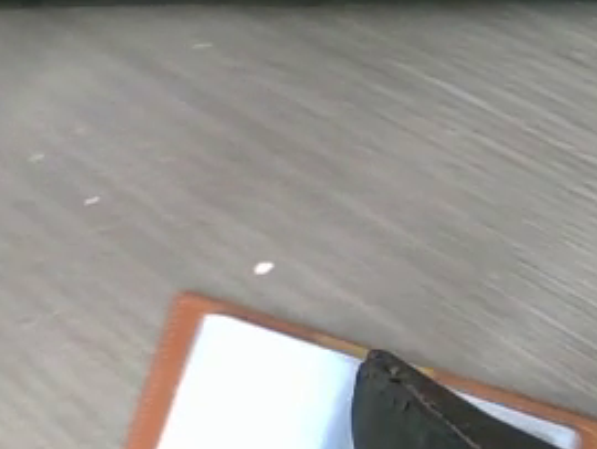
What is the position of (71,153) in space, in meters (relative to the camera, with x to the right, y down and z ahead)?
(-0.096, -0.030, 0.359)

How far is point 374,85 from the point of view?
333 mm

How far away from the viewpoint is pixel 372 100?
1.090ft

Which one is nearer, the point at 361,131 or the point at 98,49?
the point at 361,131

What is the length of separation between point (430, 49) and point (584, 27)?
51mm

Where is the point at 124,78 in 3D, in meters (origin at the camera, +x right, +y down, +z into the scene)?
(-0.073, -0.061, 0.360)

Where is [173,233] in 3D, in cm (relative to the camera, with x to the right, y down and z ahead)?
(-5.0, 0.4, 34.1)

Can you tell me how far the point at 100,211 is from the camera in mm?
351

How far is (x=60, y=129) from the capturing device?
14.30 inches

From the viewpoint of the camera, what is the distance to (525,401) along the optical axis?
29.7 centimetres

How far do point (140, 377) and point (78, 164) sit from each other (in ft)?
0.308

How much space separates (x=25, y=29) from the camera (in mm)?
378

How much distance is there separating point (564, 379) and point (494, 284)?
0.125 ft

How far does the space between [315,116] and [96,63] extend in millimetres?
100

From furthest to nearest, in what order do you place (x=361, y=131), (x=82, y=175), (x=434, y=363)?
(x=82, y=175) > (x=361, y=131) > (x=434, y=363)

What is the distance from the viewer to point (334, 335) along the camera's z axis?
31.8cm

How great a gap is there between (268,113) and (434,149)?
0.064 m

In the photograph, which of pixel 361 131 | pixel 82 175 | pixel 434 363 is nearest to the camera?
pixel 434 363

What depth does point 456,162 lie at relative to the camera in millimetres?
320

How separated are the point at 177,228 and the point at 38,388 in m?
0.088

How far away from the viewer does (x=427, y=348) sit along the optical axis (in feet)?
1.017

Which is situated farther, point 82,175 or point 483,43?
point 82,175
